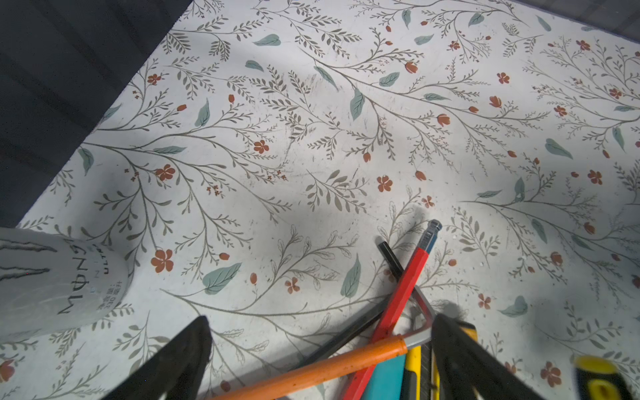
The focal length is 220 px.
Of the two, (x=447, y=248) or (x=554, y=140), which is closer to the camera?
(x=447, y=248)

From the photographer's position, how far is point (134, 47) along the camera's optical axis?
0.914ft

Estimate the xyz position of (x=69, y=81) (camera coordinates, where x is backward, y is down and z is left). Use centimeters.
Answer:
(-22.9, -11.4, 25.6)

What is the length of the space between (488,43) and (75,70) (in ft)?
1.58

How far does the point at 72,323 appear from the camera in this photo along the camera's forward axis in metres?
0.14

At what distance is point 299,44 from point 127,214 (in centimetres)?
24.8

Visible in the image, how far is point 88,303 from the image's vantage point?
0.480 ft

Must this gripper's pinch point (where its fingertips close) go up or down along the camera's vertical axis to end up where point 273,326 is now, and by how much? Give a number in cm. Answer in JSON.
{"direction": "down", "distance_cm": 4.4}

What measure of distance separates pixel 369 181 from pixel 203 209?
0.16 meters

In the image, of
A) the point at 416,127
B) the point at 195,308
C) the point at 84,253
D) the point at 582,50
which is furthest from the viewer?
the point at 582,50

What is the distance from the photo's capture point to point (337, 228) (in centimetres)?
20.8

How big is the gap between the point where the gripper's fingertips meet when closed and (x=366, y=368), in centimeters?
10.2

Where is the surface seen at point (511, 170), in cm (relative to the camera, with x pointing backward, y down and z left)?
(-24.0, -3.0, -20.3)

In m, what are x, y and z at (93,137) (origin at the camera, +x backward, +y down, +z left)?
(-0.216, -0.056, 0.219)

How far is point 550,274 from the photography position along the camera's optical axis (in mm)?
209

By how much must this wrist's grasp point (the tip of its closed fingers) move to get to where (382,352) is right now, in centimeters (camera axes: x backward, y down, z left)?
(-6.4, 4.9, -4.4)

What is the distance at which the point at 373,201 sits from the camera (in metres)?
0.22

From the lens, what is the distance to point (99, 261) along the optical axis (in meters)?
0.16

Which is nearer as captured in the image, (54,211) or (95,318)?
(95,318)

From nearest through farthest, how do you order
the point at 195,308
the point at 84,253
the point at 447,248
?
1. the point at 84,253
2. the point at 195,308
3. the point at 447,248

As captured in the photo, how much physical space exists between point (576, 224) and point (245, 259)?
324 millimetres

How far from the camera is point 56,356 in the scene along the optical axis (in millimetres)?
164

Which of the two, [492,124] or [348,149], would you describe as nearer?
[348,149]

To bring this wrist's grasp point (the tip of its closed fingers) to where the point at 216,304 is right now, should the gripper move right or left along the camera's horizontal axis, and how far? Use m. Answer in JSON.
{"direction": "left", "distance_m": 0.083}

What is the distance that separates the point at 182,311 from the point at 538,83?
1.482 ft

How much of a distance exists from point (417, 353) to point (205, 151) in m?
0.25

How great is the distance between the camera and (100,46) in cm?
24.6
